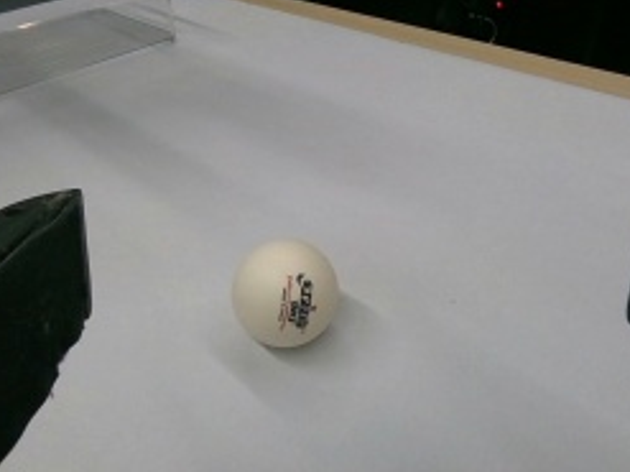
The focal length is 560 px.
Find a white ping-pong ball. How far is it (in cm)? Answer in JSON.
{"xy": [286, 292], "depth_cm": 19.2}
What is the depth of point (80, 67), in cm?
45.9
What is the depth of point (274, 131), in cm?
36.0
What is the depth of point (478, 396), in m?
0.195
